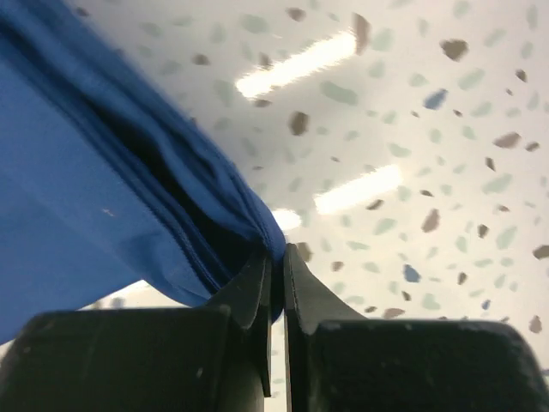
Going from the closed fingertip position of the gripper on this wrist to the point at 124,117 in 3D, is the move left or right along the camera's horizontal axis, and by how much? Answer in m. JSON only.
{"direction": "left", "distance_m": 0.108}

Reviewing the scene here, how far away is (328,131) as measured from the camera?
0.893 ft

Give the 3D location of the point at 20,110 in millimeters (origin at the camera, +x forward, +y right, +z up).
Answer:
(227, -178, 69)

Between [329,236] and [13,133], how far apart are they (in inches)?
9.92

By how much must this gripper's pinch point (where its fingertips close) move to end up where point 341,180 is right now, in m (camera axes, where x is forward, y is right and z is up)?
(0.135, 0.052, 0.044)

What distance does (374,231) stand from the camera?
299mm

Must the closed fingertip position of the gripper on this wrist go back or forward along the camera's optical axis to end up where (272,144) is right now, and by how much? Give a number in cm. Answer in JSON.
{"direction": "forward", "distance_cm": 12.5}

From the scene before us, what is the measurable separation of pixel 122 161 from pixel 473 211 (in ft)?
0.946

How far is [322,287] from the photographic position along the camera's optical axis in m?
0.095

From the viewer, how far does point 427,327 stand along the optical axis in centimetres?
3.3

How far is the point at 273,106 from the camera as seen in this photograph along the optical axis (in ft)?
0.871

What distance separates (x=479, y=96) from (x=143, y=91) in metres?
0.259

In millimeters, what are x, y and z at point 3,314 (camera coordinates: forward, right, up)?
(304, -253, -94)

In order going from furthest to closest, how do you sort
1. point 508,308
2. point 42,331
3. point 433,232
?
point 508,308 > point 433,232 > point 42,331

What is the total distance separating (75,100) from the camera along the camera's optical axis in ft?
0.759

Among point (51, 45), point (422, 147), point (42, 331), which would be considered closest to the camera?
point (42, 331)

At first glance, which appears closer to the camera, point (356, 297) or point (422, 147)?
point (422, 147)

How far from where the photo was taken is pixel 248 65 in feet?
0.840

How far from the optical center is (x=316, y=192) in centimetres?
28.7

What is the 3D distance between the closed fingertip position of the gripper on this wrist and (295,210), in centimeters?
14.4

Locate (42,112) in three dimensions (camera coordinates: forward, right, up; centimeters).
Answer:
(22.7, -16.3, 6.8)

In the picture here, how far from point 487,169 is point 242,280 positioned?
267mm

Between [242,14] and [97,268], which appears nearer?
[242,14]

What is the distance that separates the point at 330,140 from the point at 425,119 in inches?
3.06

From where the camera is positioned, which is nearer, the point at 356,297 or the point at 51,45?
the point at 51,45

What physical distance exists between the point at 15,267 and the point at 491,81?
1.392 feet

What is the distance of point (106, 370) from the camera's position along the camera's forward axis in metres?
0.031
